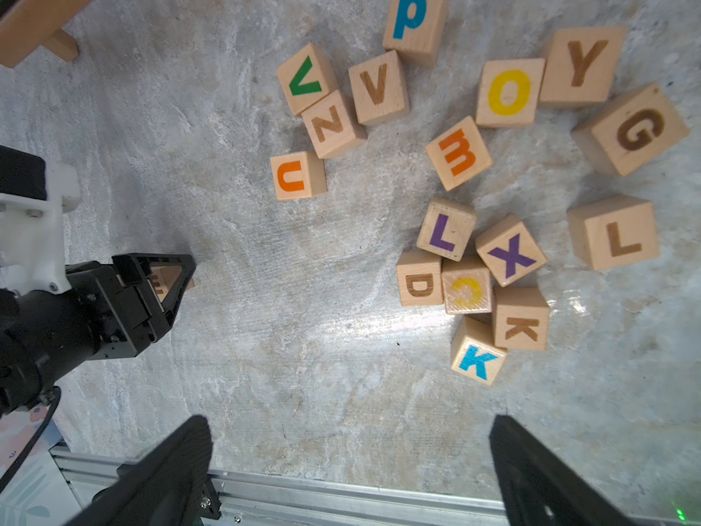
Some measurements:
Does the robot need to move its hand up or down, as its camera sees things, to point at the block located at x=612, y=225? -> Up.
How far away from the viewer does the block located at x=612, y=225 sit? Report lengths in cm. -> 16.1 centimeters.
left shift needed to align gripper with the block located at x=612, y=225? -> No.
